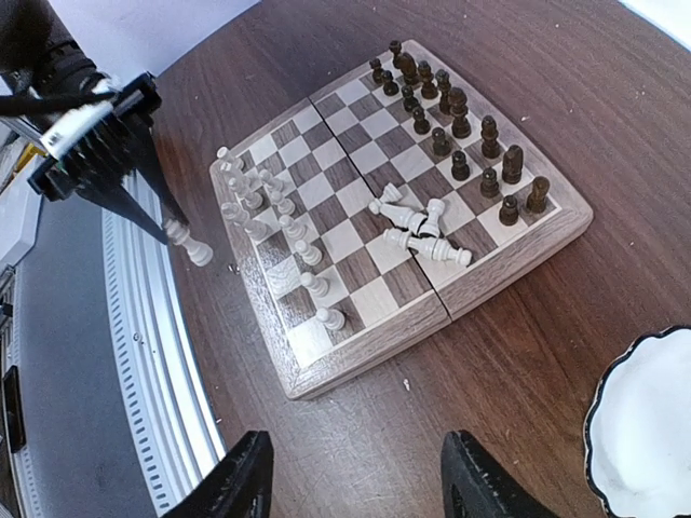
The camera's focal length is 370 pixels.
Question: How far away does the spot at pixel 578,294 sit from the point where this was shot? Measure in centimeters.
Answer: Approx. 25.0 centimeters.

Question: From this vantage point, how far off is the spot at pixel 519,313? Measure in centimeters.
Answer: Approx. 26.2 centimeters.

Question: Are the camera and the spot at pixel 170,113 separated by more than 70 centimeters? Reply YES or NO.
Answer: NO.

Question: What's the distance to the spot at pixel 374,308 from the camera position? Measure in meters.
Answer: Approx. 0.277 meters.

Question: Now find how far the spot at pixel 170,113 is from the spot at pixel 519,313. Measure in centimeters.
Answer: Approx. 59.6 centimeters.

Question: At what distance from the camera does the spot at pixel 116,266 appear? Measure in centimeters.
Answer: Approx. 44.3 centimeters.

